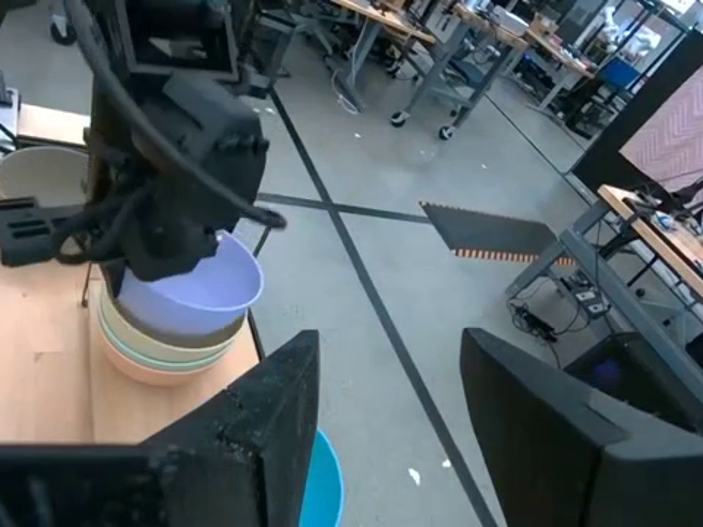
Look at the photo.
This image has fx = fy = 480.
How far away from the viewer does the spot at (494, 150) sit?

It's about 469.0 cm away.

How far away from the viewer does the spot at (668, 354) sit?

It's about 205.2 cm away.

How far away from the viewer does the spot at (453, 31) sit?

It's about 347.2 cm away.

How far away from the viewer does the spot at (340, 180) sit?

It's about 289.9 cm away.

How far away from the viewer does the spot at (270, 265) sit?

It's about 209.8 cm away.

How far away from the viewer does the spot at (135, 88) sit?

It's about 27.2 cm away.

